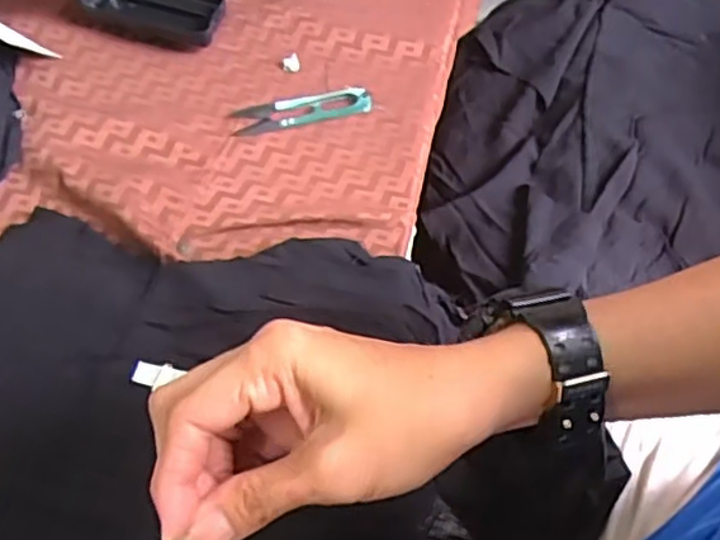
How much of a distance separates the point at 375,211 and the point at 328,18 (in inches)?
7.16

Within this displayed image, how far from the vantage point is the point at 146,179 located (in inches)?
19.67

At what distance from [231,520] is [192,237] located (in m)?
0.257

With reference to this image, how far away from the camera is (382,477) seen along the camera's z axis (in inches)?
10.27

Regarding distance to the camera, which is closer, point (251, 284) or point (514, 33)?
point (251, 284)

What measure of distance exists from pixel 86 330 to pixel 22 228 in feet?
0.300

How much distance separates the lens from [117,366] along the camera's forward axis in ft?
1.473

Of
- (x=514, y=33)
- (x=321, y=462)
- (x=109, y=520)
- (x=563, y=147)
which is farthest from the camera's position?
(x=514, y=33)

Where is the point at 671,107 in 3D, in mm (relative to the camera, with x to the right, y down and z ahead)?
(276, -144, 649)

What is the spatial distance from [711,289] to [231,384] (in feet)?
0.678

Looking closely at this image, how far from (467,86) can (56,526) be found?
0.526 metres

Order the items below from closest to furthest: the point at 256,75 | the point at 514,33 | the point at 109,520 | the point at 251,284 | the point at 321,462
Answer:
the point at 321,462
the point at 109,520
the point at 251,284
the point at 256,75
the point at 514,33

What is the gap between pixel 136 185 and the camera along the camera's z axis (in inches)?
19.46

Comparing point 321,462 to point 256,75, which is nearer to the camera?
point 321,462

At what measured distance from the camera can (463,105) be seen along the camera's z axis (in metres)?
0.720

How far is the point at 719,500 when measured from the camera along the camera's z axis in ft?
1.435

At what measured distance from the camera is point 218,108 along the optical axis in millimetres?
546

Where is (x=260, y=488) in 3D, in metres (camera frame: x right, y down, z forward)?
(-0.036, 0.079, 0.269)

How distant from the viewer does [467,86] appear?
0.724 metres

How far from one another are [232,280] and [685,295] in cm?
26.5

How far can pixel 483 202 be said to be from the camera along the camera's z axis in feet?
2.087

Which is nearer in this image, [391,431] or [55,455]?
[391,431]

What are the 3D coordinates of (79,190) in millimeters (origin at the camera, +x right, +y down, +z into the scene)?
(-186, -53, 496)
